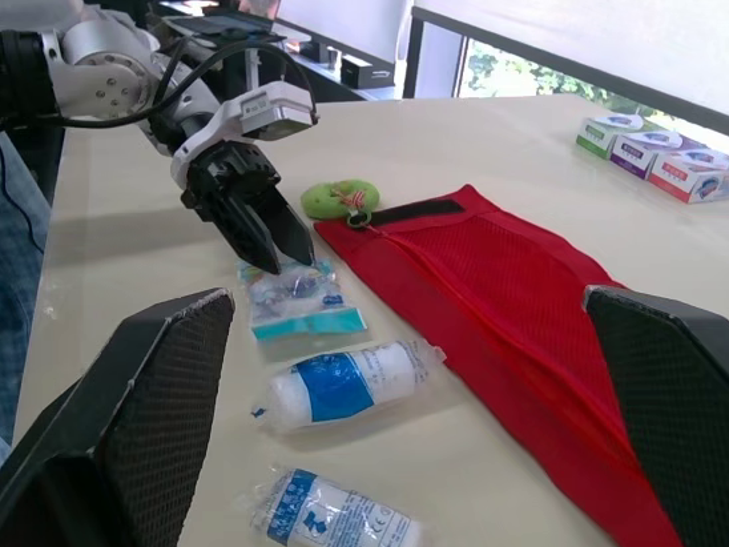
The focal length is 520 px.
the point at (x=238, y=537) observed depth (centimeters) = 23.1
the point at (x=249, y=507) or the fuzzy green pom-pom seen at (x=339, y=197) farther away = fuzzy green pom-pom seen at (x=339, y=197)
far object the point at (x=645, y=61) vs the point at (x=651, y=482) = point at (x=645, y=61)
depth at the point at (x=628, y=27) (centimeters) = 87.0
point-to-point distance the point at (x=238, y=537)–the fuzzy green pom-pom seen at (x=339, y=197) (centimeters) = 30.5
